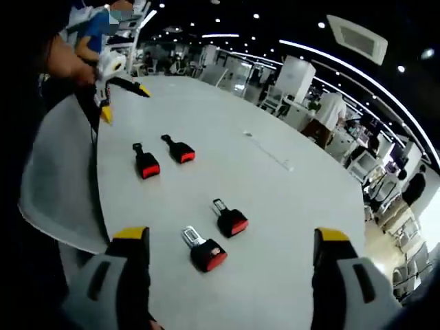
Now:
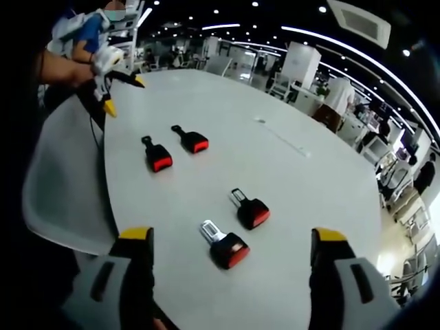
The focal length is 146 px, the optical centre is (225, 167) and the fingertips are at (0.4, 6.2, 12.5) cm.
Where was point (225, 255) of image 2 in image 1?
[204, 259]
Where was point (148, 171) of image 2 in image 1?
[137, 177]
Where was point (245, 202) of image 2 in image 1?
[225, 212]
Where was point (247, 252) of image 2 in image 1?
[224, 258]
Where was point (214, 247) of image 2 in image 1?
[194, 251]
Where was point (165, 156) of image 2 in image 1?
[153, 164]
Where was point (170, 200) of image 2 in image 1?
[156, 206]
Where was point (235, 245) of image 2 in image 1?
[213, 250]
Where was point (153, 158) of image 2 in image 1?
[142, 165]
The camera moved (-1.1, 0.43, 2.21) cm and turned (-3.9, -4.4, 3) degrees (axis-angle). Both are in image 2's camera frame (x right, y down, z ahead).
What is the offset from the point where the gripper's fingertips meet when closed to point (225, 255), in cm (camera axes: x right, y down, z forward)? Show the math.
Match in image 1: (204, 259)
Lens distortion: too large to triangulate
Depth ≈ 18.0 cm
Right of the camera ≈ 0.1 cm
Down from the camera ≈ 12.6 cm
Offset = (right, down, depth) - fingertips = (0.1, 12.6, 18.0) - (0.4, 6.2, 12.5) = (-0.3, 6.4, 5.5) cm
Between the fingers? no
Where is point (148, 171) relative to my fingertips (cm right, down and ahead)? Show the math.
Match in image 1: (137, 177)
Lens distortion: too large to triangulate
Depth ≈ 29.6 cm
Right of the camera ≈ -17.5 cm
Down from the camera ≈ 1.0 cm
Offset = (right, down, depth) - fingertips = (-17.5, 1.0, 29.6) - (0.4, 6.2, 12.5) = (-17.9, -5.2, 17.1) cm
Between the fingers? no
